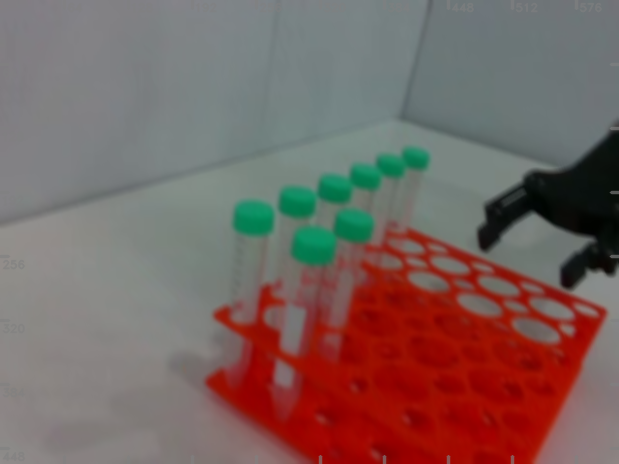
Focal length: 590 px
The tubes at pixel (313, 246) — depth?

Somewhere near 26.6 centimeters.

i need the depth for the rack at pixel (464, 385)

Close to 29.9 centimeters.

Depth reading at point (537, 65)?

I'd estimate 87.3 centimeters.

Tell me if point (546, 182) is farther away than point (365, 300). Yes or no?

yes

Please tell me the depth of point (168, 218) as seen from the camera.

Maybe 52.7 centimeters.

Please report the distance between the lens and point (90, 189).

I'd say 53.1 centimeters.

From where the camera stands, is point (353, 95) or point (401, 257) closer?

Point (401, 257) is nearer the lens.

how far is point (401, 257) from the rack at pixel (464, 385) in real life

My estimate is 13.6 centimeters.

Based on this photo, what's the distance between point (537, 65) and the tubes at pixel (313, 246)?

That's roughly 74.0 centimeters.

